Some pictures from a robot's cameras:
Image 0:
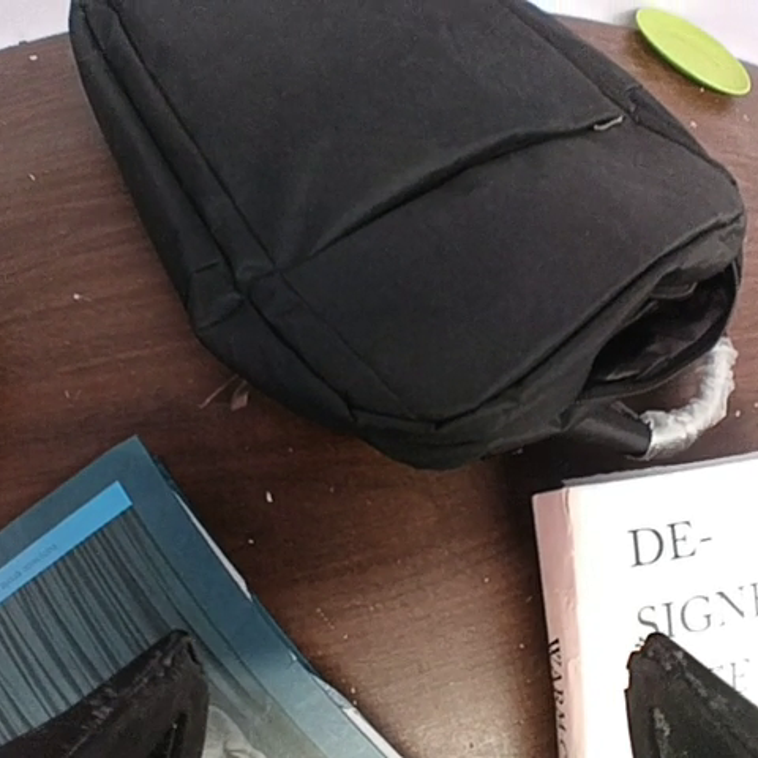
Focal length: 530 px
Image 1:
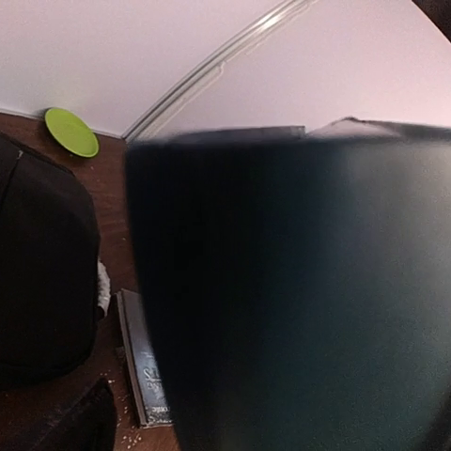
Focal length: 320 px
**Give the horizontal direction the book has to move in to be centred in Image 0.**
left

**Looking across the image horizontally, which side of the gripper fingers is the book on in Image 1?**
left

